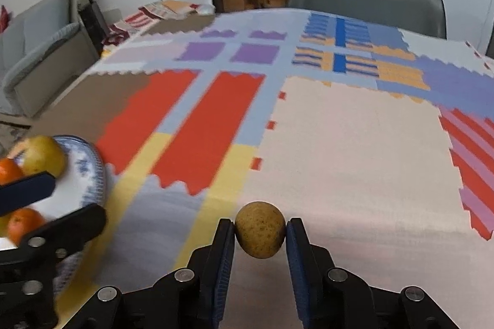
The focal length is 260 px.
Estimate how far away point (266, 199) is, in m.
0.191
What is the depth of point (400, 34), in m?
0.413
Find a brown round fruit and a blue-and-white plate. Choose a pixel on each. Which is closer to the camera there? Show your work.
Brown round fruit: at (259, 220), depth ≈ 11.7 cm
Blue-and-white plate: at (81, 186), depth ≈ 19.5 cm
Depths: 11.7 < 19.5
Closer to the camera: brown round fruit
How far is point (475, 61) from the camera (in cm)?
35.3
